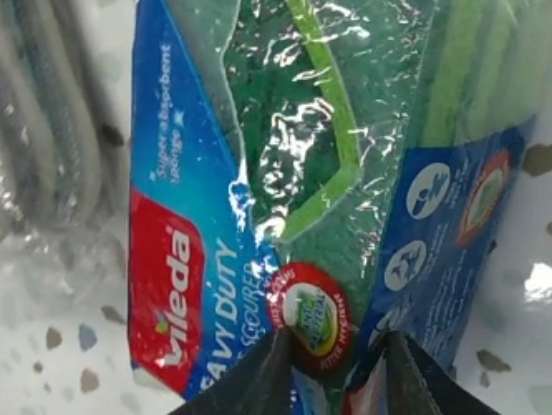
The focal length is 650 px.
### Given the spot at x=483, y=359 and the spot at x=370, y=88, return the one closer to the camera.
The spot at x=370, y=88

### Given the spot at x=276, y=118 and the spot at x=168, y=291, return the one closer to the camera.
The spot at x=276, y=118

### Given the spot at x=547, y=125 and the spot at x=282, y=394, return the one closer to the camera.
The spot at x=282, y=394

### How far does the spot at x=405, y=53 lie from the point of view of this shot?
0.110 m

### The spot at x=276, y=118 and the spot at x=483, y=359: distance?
0.100 m

